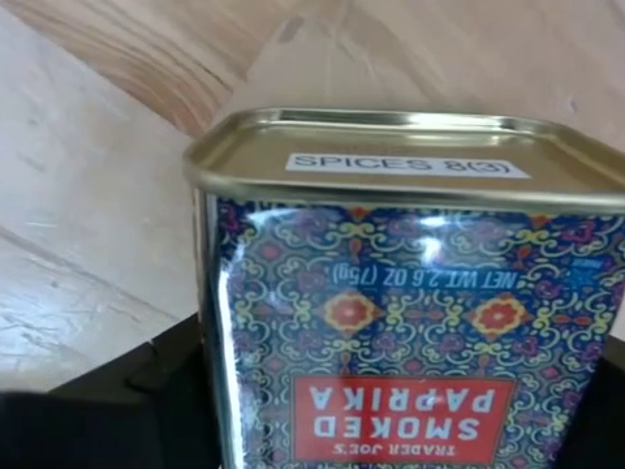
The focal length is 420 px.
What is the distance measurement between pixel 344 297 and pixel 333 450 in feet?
0.099

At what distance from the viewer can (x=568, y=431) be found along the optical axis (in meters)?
0.072

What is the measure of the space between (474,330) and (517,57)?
6.4cm

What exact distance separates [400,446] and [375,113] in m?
0.067

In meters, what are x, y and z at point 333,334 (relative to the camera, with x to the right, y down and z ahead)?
(0.003, 0.015, 0.063)

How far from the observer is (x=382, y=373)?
0.213 feet

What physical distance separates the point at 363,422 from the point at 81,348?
0.087m

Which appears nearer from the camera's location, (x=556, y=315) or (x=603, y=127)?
(x=556, y=315)

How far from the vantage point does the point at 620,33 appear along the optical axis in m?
0.089

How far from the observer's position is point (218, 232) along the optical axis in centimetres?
5.8

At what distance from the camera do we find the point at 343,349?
6.4 centimetres

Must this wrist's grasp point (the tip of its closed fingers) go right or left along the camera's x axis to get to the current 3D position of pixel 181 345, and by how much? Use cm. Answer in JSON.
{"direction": "left", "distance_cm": 4.0}

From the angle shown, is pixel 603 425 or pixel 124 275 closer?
pixel 603 425

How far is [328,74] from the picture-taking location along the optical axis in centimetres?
9.1

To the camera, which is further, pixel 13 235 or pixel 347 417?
pixel 13 235

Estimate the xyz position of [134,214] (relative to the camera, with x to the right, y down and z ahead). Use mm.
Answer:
(-42, -5, 103)

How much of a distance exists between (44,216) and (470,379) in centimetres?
9.9

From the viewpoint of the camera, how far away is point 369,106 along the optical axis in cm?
9.4

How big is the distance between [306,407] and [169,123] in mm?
65

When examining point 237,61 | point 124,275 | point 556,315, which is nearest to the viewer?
point 556,315

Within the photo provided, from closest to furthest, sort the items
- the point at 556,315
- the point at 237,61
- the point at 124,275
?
the point at 556,315 → the point at 237,61 → the point at 124,275

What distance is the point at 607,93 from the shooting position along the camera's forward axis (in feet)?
0.310

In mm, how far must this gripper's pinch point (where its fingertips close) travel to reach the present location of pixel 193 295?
49

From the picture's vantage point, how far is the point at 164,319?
0.116 meters

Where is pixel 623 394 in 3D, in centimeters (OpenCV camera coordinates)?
(4.8, 2.5, 6.1)

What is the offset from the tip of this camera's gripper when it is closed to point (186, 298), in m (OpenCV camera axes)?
(-0.050, -0.002, 0.006)
